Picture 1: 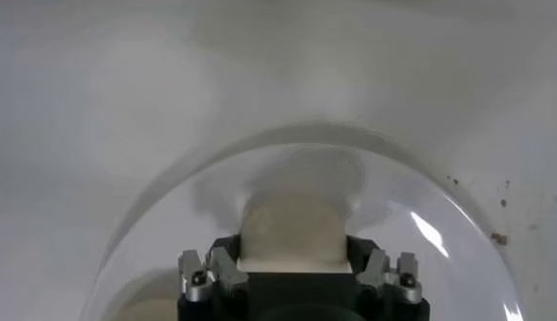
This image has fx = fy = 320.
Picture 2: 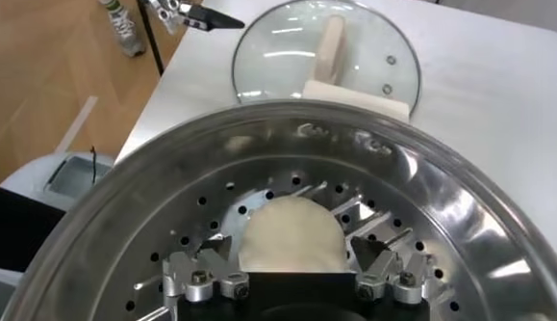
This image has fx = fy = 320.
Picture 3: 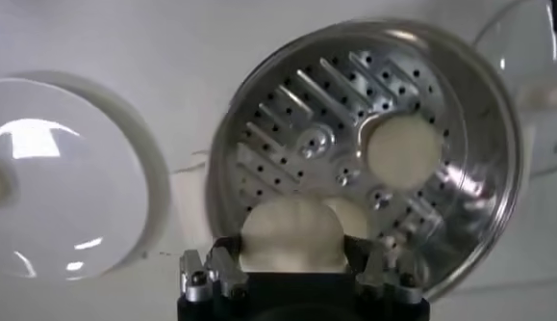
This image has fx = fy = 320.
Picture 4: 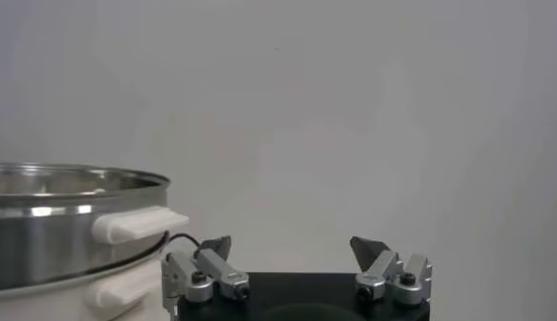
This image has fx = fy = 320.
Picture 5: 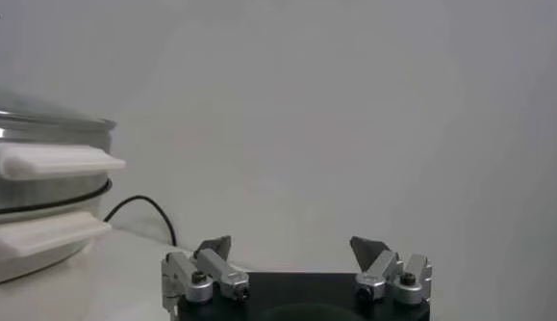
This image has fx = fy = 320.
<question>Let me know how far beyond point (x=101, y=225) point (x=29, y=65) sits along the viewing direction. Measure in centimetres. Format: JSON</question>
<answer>{"answer_cm": 41.4}</answer>
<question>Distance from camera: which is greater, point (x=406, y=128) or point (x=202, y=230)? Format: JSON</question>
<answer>{"answer": "point (x=202, y=230)"}</answer>
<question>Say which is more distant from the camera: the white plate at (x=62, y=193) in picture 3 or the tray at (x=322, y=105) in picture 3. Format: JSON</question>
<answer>{"answer": "white plate"}</answer>
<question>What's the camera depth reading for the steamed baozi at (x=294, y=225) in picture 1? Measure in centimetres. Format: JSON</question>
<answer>{"answer_cm": 22.6}</answer>
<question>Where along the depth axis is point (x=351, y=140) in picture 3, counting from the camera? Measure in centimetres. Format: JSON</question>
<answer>{"answer_cm": 35.0}</answer>
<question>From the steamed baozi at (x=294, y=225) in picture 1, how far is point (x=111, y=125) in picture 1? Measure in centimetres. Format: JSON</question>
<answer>{"answer_cm": 15.9}</answer>
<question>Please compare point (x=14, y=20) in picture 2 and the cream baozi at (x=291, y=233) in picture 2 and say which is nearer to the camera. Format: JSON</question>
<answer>{"answer": "cream baozi at (x=291, y=233) in picture 2"}</answer>
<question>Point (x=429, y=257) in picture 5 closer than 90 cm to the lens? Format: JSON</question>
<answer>{"answer": true}</answer>
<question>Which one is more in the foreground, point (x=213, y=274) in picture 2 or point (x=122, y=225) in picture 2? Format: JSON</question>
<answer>{"answer": "point (x=213, y=274) in picture 2"}</answer>
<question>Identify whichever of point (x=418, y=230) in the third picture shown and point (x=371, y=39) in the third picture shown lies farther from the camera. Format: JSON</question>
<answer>{"answer": "point (x=418, y=230) in the third picture shown"}</answer>
